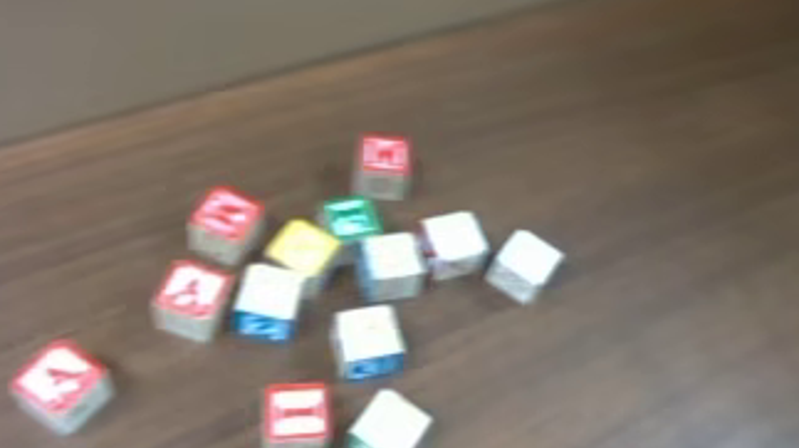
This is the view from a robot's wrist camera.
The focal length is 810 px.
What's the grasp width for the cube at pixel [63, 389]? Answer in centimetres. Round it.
4

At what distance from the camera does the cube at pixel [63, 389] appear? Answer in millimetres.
392

